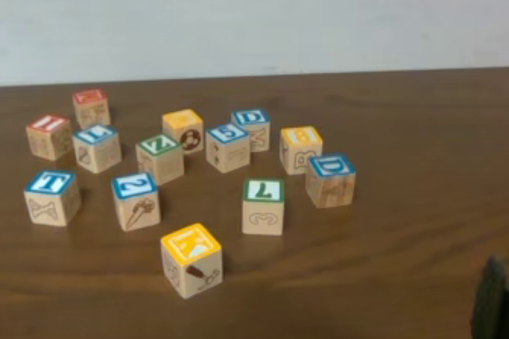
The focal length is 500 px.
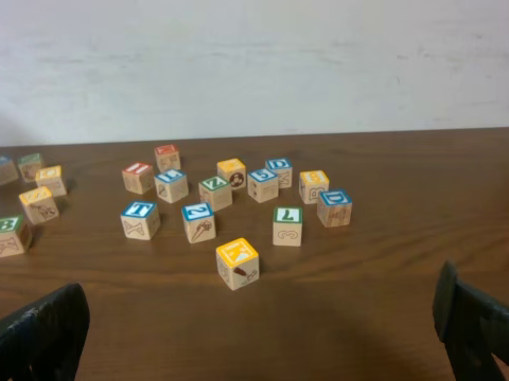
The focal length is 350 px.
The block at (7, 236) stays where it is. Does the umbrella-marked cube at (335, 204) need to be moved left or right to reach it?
left
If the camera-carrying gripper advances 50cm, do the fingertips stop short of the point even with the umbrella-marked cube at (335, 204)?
no
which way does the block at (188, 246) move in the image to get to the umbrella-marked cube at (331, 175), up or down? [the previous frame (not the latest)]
up
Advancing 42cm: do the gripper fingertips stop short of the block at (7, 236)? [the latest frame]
no
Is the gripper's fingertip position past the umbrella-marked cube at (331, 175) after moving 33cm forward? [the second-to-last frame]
yes
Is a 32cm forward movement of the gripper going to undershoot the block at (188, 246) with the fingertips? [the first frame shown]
no
